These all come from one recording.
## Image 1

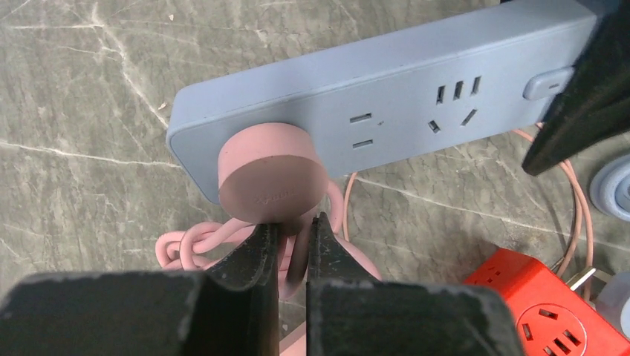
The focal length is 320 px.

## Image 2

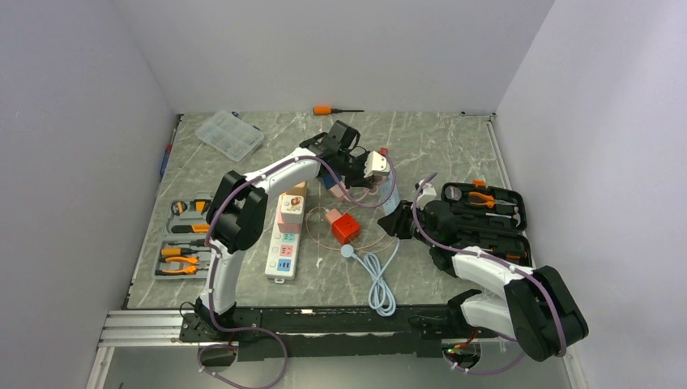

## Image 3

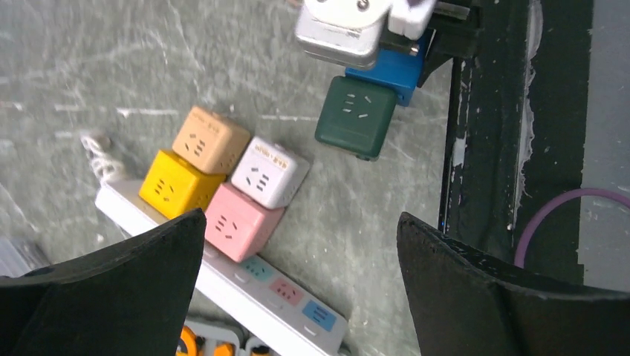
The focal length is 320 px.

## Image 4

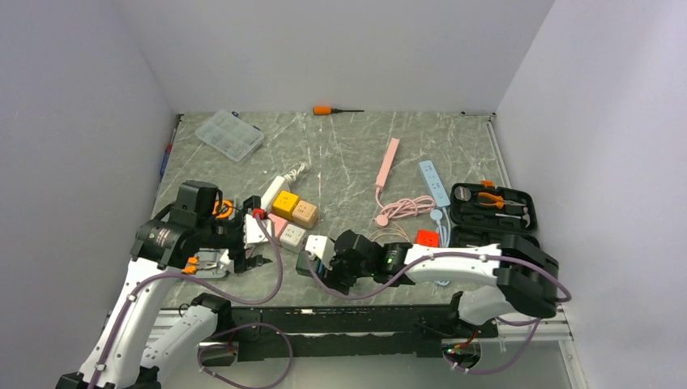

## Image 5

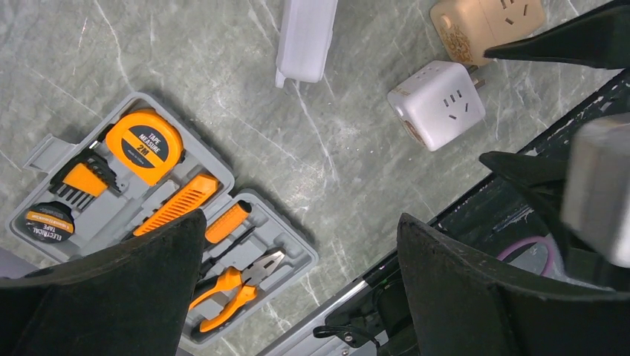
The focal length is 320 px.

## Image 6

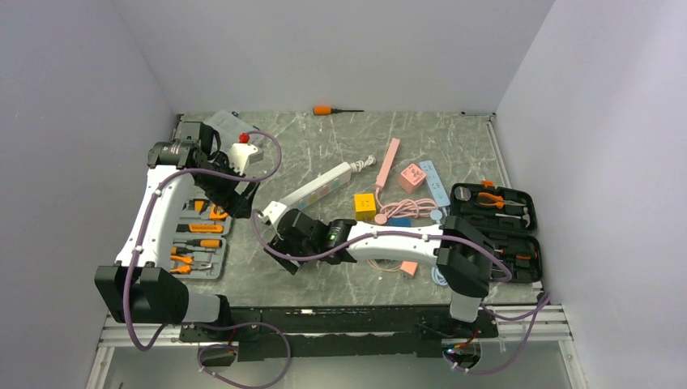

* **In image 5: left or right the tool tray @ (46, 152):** left
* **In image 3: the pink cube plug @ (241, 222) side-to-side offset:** left by 7 cm
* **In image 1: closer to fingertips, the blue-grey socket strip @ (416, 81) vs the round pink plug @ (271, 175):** the round pink plug
